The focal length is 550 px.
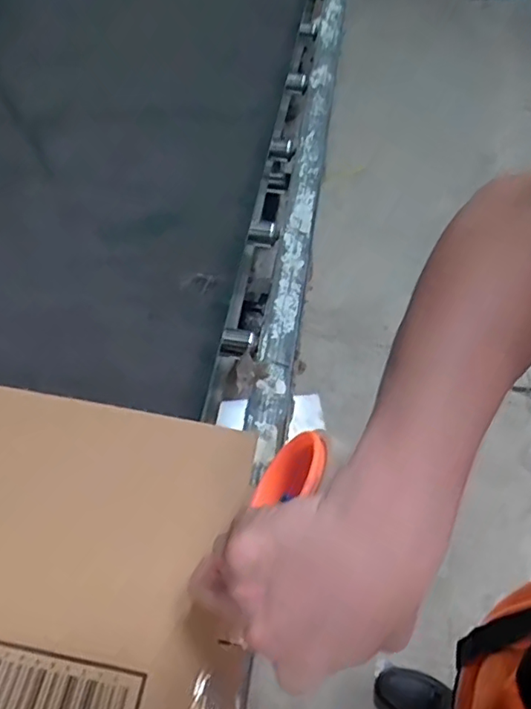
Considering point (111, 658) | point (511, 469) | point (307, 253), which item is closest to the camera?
point (111, 658)

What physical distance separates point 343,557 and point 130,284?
53.1 cm

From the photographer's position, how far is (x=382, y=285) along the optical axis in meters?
1.799

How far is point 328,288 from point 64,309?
114.9 centimetres

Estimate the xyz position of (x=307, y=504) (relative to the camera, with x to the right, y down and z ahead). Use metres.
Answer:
(0.021, 0.074, 0.280)

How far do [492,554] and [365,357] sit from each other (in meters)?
0.627

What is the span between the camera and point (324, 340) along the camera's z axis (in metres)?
1.674

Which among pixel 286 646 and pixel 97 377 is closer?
pixel 286 646

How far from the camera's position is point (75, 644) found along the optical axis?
366mm

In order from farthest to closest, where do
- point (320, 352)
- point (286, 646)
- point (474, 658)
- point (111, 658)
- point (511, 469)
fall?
1. point (320, 352)
2. point (511, 469)
3. point (474, 658)
4. point (111, 658)
5. point (286, 646)

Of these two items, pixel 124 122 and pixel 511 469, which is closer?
pixel 124 122

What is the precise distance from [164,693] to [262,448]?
0.293 metres

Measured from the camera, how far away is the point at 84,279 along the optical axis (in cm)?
72.7

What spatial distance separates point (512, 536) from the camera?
1496 mm

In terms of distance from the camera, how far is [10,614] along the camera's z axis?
1.228ft

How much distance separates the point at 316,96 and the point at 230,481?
2.632 ft

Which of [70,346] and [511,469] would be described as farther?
[511,469]

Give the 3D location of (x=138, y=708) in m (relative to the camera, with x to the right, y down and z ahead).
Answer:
(-0.078, 0.215, 0.351)

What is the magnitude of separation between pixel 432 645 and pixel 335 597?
1174mm

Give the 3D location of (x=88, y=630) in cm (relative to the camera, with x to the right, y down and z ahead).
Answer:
(-11.5, 17.9, 37.1)

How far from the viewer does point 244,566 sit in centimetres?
27.3

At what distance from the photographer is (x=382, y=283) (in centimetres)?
180.9

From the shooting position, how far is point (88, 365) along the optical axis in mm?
692
